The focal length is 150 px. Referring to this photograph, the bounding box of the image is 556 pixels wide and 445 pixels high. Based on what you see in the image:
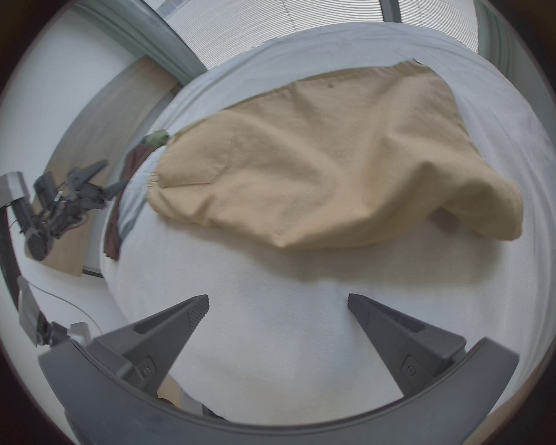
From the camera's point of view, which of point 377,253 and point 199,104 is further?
point 199,104

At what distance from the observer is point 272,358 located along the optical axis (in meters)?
0.099

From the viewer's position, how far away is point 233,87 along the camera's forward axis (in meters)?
0.304

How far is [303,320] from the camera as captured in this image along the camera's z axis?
101 millimetres

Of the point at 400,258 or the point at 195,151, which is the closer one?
the point at 400,258

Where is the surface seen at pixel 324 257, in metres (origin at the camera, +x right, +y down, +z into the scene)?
(0.035, 0.026, 0.109)

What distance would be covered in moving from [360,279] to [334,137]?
0.131 m

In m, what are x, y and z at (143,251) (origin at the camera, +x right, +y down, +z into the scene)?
(-0.271, 0.059, 0.238)

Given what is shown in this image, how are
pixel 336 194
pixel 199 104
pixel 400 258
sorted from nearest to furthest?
1. pixel 400 258
2. pixel 336 194
3. pixel 199 104

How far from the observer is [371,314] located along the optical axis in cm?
6.3

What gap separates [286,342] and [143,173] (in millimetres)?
486

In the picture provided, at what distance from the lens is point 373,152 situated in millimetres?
110

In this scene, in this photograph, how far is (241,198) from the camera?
137 mm

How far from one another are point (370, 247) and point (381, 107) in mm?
153

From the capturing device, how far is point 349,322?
0.088m

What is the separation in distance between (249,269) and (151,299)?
0.211 meters

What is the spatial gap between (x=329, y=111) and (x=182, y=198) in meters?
0.206

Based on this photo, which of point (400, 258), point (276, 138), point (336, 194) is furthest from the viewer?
point (276, 138)

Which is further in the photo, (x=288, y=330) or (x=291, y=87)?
(x=291, y=87)

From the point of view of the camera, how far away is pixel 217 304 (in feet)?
0.445

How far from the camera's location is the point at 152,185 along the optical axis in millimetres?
225

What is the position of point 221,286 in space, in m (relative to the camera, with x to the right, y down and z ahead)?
(-0.057, 0.064, 0.140)

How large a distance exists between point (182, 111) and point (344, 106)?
622 mm
